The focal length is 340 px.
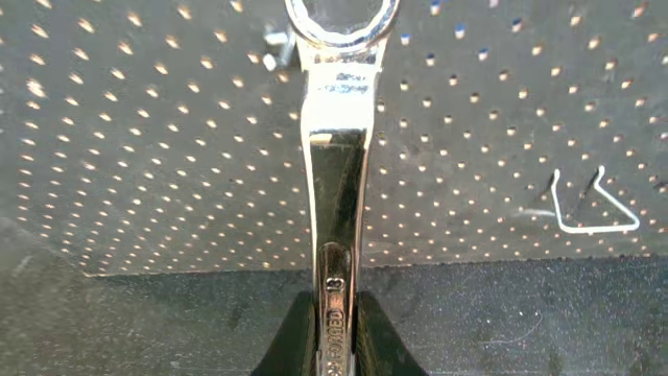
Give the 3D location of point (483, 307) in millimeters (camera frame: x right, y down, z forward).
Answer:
(138, 104, 296)

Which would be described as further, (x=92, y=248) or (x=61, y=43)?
(x=92, y=248)

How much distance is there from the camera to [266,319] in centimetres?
31.6

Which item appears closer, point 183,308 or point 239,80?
point 239,80

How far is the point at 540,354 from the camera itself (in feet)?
0.879

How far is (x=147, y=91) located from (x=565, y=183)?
27.9cm

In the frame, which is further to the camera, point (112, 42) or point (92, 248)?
point (92, 248)

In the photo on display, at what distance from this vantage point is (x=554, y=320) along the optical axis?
0.282 m

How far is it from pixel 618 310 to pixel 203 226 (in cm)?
35.7

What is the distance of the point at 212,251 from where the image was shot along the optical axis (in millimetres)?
323

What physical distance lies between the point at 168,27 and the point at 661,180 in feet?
1.058

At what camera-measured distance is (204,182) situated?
9.83 inches

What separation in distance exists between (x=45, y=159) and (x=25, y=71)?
75 millimetres

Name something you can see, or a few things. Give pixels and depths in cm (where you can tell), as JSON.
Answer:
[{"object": "wrench", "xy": [336, 188]}, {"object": "pegboard", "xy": [157, 157], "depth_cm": 23.2}]

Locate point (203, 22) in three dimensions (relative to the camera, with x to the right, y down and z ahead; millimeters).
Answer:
(-60, -81, 163)

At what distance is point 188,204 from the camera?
0.886 ft

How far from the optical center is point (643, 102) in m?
0.187

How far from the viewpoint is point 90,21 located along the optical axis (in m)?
0.164
